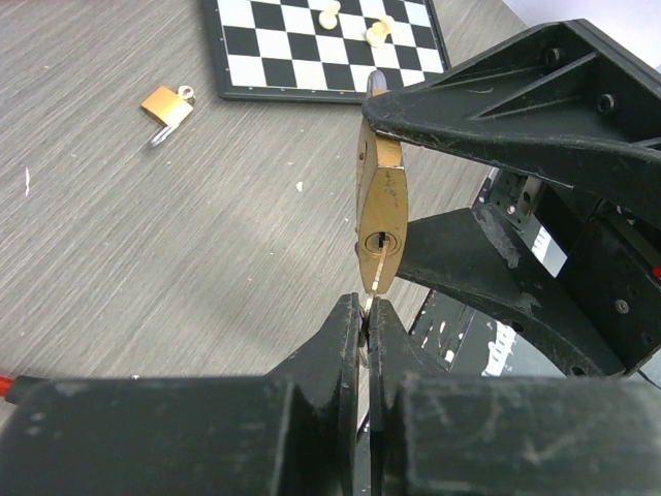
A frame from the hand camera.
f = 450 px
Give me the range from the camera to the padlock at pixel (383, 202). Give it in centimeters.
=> About 15.3 cm from the camera.
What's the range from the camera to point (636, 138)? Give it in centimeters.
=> Point (636, 138) sits about 13.2 cm away.
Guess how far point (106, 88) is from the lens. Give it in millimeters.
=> Looks like 445 mm.
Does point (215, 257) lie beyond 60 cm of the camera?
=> No
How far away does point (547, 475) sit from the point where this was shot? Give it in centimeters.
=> I'd estimate 2.9 cm.
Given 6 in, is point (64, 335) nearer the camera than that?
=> No
